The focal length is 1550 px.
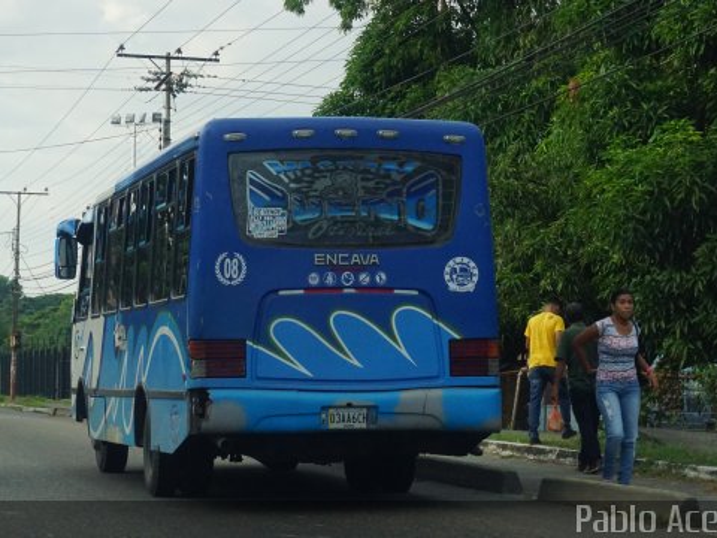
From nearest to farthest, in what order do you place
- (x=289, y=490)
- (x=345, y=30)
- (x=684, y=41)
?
(x=289, y=490)
(x=684, y=41)
(x=345, y=30)

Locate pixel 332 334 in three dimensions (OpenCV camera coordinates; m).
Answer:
(-0.21, 0.53, 12.73)

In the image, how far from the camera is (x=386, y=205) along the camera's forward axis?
13040 mm

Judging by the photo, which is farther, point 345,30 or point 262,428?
point 345,30

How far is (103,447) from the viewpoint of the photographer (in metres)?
17.9

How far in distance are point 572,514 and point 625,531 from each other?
1.23 meters

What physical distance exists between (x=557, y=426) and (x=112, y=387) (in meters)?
5.76

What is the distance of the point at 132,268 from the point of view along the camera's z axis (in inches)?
624

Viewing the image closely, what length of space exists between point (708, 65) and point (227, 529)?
1713cm

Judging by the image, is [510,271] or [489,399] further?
[510,271]

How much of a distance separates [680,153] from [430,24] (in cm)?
1772

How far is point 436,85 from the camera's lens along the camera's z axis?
38086 mm

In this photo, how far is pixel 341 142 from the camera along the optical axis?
42.7ft

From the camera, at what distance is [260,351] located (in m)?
12.6

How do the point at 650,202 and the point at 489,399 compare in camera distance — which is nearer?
the point at 489,399

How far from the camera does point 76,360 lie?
64.3ft

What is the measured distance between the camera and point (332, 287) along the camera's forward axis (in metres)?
12.8

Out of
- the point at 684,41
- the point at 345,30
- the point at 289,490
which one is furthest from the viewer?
the point at 345,30

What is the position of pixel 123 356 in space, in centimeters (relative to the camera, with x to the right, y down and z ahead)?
(-244, 91, 1603)

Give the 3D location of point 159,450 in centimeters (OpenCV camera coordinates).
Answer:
(-180, 164, 1398)

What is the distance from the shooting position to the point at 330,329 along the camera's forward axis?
12.7m

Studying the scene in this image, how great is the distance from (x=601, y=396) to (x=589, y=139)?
1432 cm

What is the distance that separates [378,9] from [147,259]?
87.4 ft
